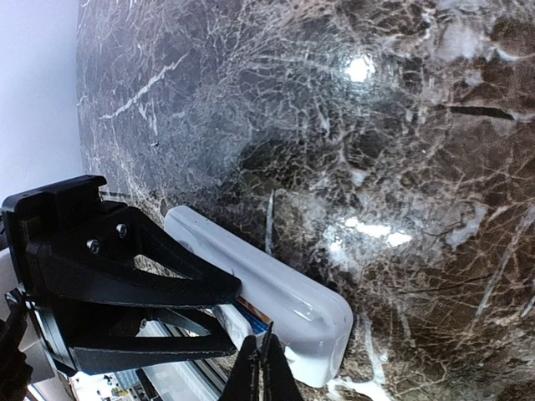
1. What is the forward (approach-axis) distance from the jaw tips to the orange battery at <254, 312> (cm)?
1.6
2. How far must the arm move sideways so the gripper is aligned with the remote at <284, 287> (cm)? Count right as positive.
0.9
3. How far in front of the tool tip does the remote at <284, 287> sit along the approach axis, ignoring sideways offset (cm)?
1.7
